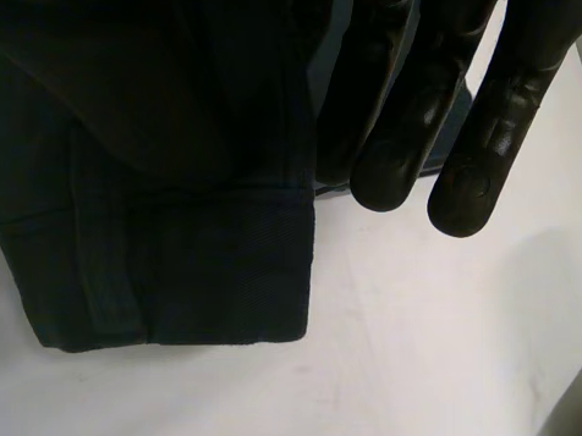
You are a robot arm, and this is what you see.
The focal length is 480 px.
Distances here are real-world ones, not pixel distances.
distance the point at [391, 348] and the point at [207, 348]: ~11.3 cm
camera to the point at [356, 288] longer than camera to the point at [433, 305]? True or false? false
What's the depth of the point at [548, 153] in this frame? ~46.8 cm
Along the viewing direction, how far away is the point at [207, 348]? ~19.4 cm
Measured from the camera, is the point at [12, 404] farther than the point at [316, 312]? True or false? false
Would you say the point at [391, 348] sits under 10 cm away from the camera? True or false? false
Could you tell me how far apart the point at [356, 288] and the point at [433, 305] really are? ~6.8 cm
